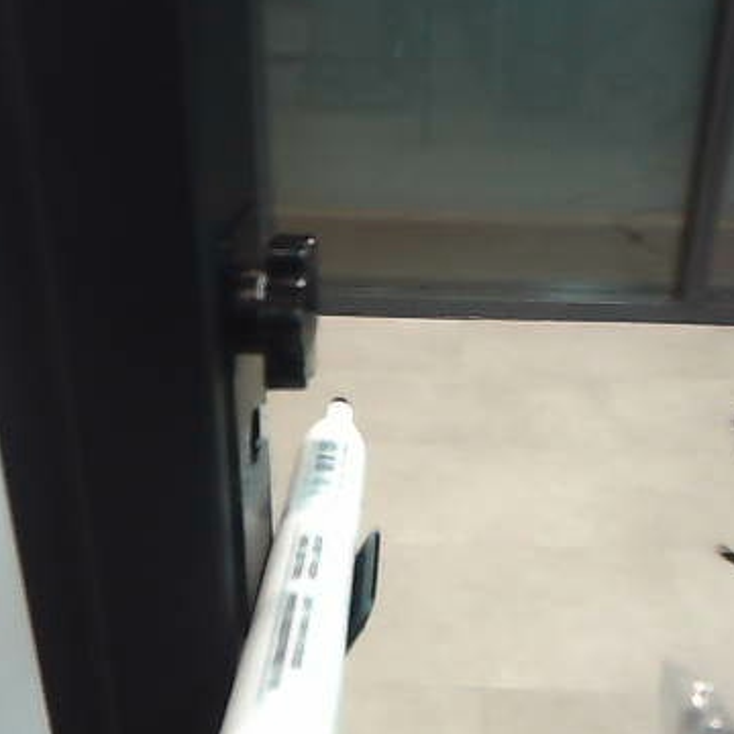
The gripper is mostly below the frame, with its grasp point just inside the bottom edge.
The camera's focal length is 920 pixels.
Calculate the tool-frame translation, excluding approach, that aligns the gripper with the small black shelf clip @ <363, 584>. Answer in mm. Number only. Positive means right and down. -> (2, 29)
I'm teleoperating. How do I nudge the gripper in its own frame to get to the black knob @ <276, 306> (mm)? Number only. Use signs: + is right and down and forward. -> (-8, -24, 47)
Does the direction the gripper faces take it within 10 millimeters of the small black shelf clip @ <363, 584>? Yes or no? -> no
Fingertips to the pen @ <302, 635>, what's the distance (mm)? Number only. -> 37
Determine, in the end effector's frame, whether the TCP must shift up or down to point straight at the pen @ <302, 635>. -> down
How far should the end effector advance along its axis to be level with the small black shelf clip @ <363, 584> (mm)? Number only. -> 49
